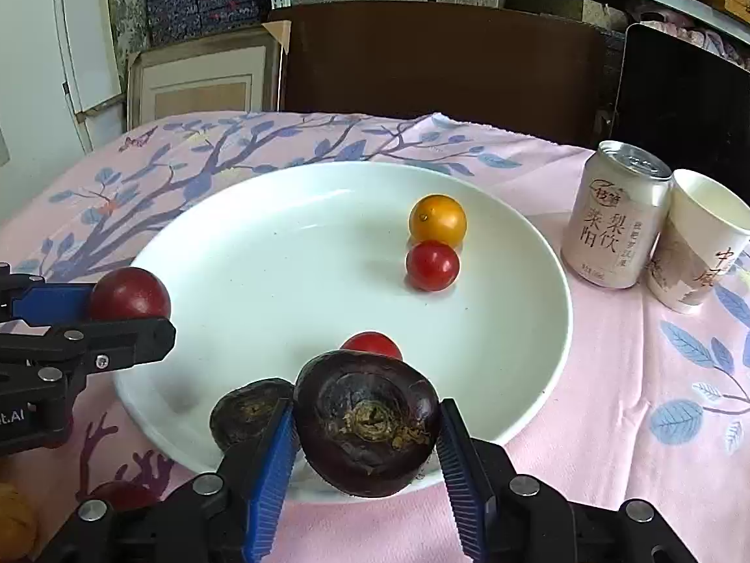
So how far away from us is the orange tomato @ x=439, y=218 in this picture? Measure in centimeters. The orange tomato @ x=439, y=218 sits about 24 centimeters away.
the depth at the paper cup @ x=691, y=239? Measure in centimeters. Its depth is about 19 centimeters.
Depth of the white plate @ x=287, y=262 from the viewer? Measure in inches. About 10 inches.
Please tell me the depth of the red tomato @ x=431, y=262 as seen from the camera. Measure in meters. 0.22 meters or so.
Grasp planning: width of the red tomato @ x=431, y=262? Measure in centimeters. About 3 centimeters across.
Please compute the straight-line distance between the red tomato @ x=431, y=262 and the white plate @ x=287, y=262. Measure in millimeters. The distance is about 97 millimeters.
